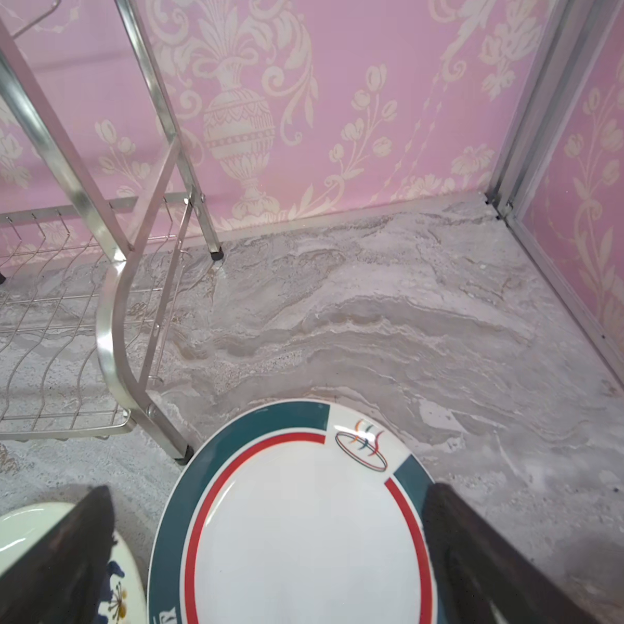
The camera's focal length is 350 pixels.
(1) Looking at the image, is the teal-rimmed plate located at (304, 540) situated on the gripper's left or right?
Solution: right
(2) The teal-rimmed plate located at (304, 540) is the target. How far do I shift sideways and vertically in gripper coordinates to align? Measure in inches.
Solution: right 1.1 inches / down 6.5 inches
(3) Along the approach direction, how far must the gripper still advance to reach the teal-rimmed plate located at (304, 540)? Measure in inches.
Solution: 3.6 inches
